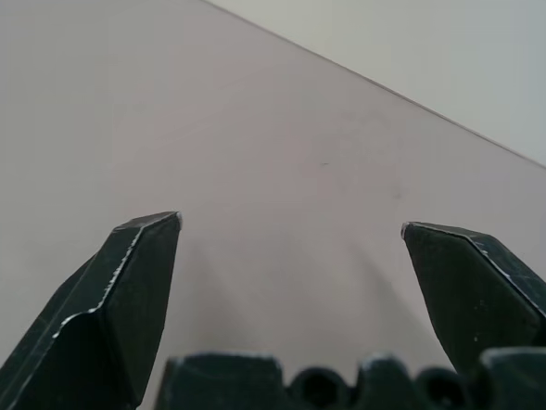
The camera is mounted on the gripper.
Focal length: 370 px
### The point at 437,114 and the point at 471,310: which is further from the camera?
The point at 437,114.

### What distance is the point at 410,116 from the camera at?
22.6 centimetres.

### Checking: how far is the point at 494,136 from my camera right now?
23.7 centimetres.

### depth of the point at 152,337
7.3 centimetres.

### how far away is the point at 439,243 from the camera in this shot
8.3 centimetres.

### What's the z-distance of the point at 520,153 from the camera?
23.6 centimetres.

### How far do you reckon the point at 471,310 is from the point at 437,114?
19.2 centimetres.

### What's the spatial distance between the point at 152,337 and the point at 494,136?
24.6 centimetres.

